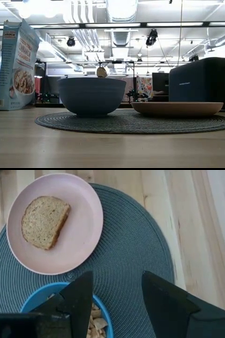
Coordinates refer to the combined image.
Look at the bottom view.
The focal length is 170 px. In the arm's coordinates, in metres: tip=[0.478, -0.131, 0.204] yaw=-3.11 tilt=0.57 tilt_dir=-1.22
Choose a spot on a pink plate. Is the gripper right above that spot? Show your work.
Pink plate: at (90, 225)
Spot straight below the gripper: (131, 279)
Gap right in the picture ~ -0.072 m
Gap up in the picture ~ 0.101 m
Picture right, in the arm's axes = (cos(yaw), sin(yaw)) = (cos(-3.11), sin(-3.11)) = (-1.000, -0.032)
Picture up, in the arm's axes = (-sin(yaw), cos(yaw)) = (0.032, -1.000)
Move = gap right * picture right + gap up * picture up = -0.072 * (-1.000, -0.032) + 0.101 * (0.032, -1.000) = (0.075, -0.099) m
New position = tip + move = (0.478, -0.131) + (0.075, -0.099) = (0.553, -0.230) m
Length of the move = sqrt(0.075**2 + (-0.099)**2) = 0.124 m
Lined up (within 0.02 m)? 0.124 >= 0.02, so no
